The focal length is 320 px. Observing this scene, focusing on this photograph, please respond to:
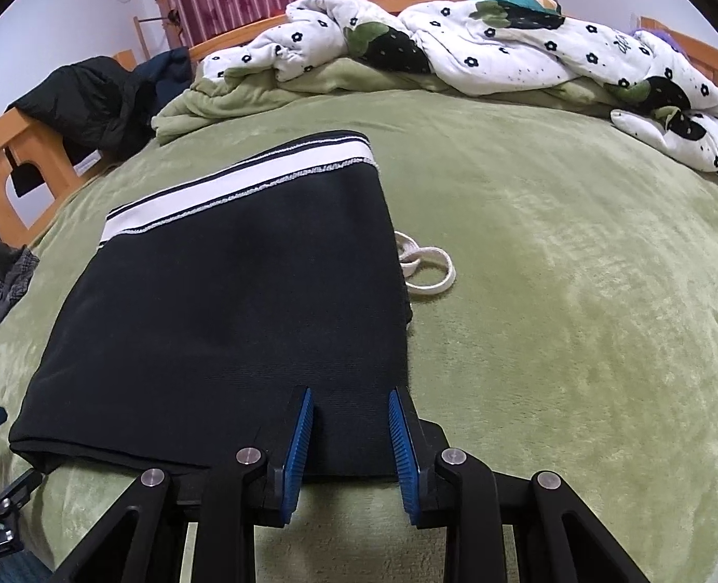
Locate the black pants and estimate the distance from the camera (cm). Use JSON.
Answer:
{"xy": [241, 320], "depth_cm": 16.4}

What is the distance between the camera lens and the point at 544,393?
14.0cm

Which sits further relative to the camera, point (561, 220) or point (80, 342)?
point (561, 220)

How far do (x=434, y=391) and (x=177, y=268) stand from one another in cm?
18.6

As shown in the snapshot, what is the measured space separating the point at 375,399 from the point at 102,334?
194 mm

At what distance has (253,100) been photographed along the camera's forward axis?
0.626m

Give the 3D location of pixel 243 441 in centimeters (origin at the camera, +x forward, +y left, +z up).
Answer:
(12.3, 5.1, -6.5)

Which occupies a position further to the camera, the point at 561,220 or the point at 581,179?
the point at 581,179

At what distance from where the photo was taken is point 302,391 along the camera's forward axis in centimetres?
11.3

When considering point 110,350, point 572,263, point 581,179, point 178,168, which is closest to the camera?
point 110,350

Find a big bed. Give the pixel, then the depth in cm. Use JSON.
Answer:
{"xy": [579, 283], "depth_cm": 18.4}

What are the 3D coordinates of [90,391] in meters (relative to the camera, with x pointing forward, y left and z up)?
(0.141, 0.169, -0.059)

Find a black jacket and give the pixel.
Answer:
(80,102)

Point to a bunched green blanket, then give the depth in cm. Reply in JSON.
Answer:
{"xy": [241, 96], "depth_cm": 61.7}

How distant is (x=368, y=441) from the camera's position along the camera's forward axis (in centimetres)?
12.3

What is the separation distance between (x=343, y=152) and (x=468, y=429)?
7.74 inches

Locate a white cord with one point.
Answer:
(425,270)

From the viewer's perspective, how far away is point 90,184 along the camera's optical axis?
2.150ft

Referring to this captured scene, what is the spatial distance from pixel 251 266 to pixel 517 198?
0.774ft

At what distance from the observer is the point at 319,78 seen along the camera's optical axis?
1.947 feet

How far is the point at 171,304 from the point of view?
0.589ft

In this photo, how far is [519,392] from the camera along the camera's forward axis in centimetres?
14.3
